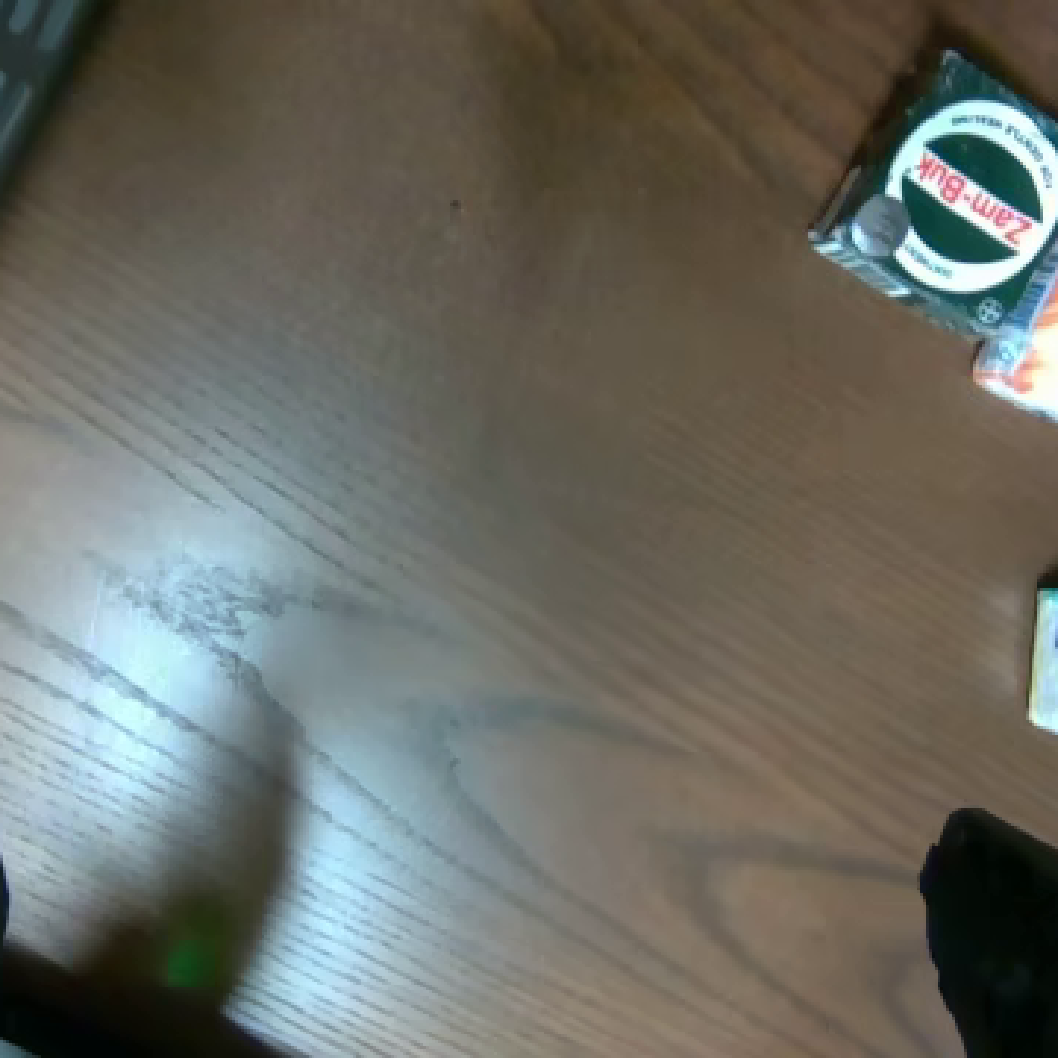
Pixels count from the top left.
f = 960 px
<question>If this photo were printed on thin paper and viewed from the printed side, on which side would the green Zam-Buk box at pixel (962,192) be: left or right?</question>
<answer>right</answer>
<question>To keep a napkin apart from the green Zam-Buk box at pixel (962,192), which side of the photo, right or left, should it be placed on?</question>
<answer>left</answer>
